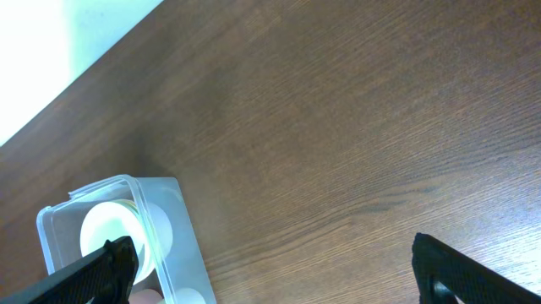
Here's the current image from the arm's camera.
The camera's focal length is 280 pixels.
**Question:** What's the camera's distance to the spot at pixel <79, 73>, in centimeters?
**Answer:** 49.0 centimeters

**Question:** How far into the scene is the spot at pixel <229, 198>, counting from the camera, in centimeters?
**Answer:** 39.0 centimeters

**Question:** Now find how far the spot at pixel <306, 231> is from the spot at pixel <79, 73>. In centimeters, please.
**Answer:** 48.0 centimeters

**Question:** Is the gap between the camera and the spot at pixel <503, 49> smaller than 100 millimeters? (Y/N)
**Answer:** N

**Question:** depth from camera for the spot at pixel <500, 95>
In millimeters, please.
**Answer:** 284 millimeters

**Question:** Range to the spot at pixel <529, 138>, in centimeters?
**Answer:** 27.5 centimeters

